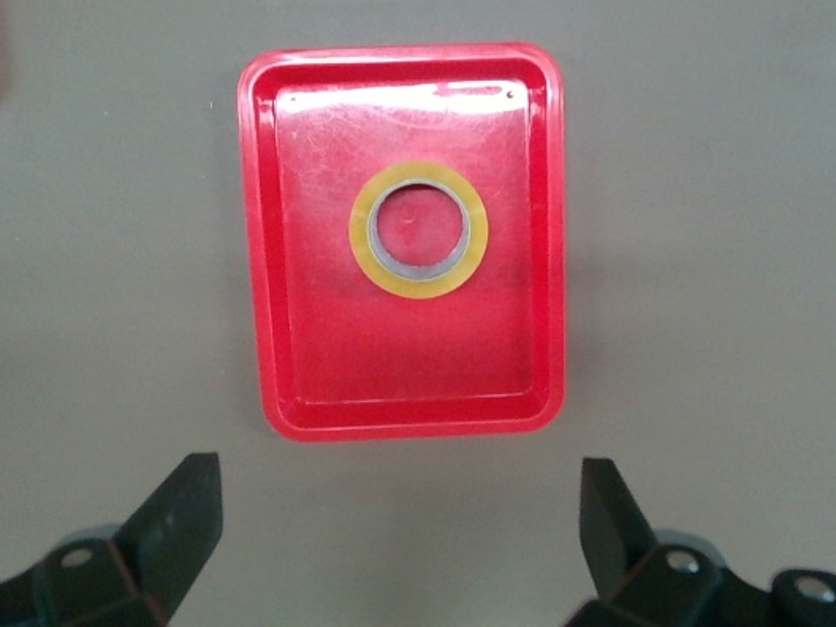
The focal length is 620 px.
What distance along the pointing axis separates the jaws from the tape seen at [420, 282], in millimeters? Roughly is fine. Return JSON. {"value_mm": 339}
